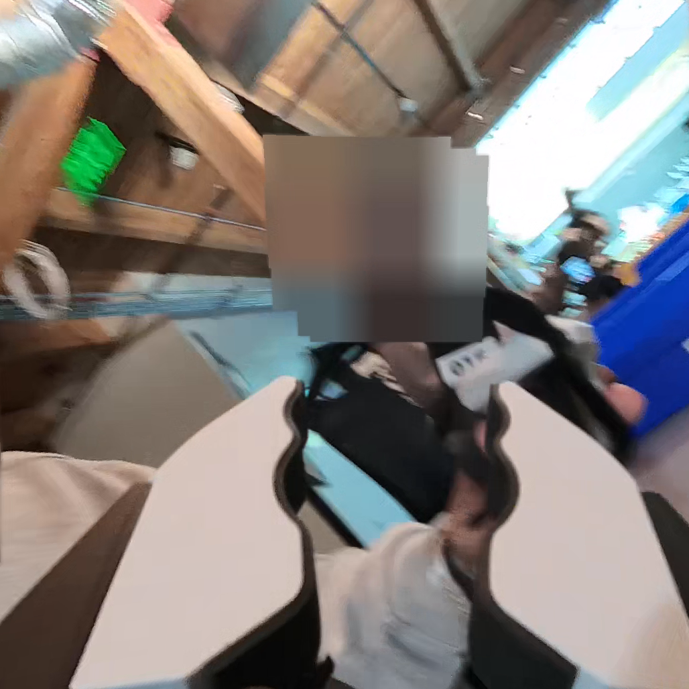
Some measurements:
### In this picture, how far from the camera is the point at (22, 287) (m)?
I'd say 3.079 m.

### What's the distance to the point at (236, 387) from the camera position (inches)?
170.2 in or so.

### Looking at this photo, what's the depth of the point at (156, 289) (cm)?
That's 446.7 cm.

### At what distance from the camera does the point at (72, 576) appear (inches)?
3.0 in or so.

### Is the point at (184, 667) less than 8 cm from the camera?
yes

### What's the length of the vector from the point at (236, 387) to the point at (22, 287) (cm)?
Just about 163.0 cm.

